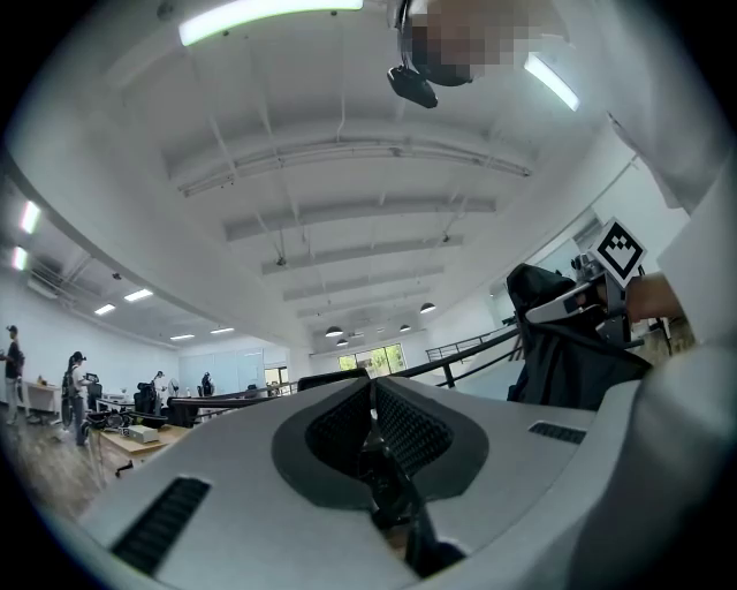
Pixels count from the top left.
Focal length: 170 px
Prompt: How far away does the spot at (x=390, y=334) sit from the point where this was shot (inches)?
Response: Approx. 286.9in.

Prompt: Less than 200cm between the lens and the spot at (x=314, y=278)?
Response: No.

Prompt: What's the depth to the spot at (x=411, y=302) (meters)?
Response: Approx. 7.237m.

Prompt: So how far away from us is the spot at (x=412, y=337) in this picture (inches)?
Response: Approx. 279.5in.

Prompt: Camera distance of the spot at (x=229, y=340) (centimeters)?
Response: Approx. 534.0cm.

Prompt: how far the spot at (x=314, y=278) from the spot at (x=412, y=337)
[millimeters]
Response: Approx. 4647mm.

